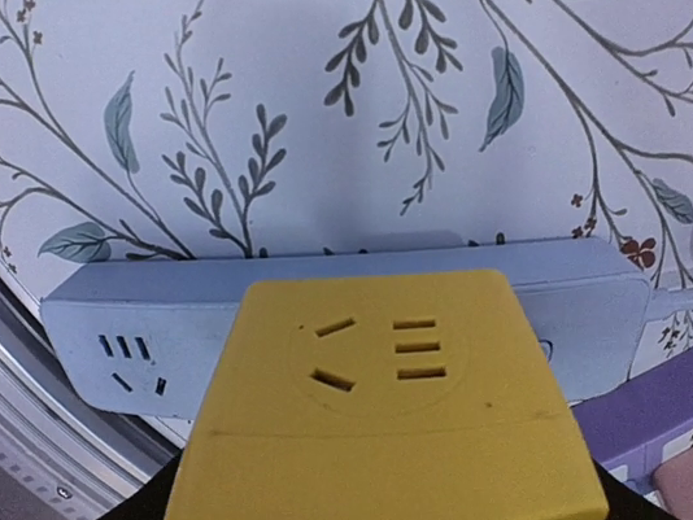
the yellow cube less than 30 millimetres from the end effector fingertips
=> No
